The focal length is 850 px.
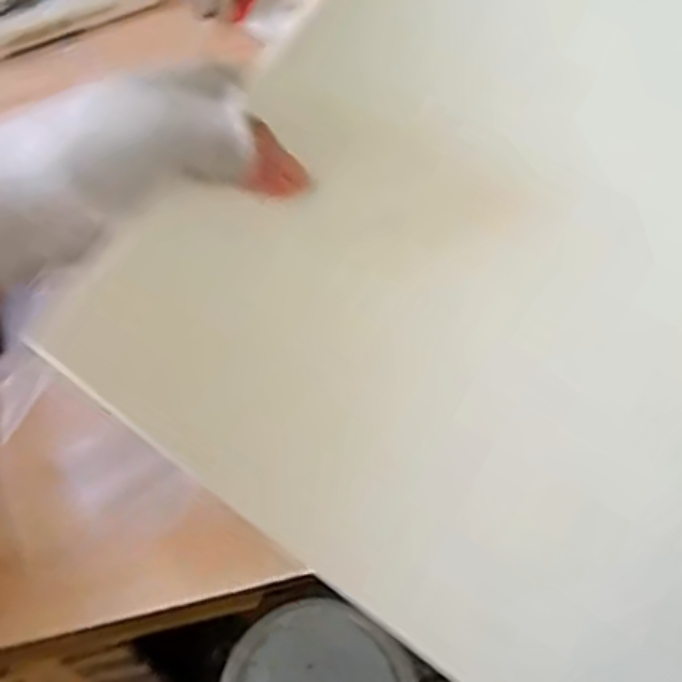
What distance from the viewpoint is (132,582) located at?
2.033 feet

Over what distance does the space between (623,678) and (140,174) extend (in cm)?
22.4

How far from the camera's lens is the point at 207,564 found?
62.3 cm

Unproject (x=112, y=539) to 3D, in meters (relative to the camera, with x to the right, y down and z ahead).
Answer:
(-0.166, 0.141, 0.627)

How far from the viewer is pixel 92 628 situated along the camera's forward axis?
0.611 metres

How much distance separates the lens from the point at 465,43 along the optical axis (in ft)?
1.040

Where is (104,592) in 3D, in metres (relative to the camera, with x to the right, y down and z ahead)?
(-0.169, 0.174, 0.616)

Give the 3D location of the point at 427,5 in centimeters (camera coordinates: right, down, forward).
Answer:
(3.3, -12.8, 31.1)

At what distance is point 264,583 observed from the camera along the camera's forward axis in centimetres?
62.1

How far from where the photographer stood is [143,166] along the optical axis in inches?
10.13

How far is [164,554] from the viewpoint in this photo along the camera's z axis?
2.052 ft

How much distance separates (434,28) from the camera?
0.314m

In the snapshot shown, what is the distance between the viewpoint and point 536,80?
0.322m
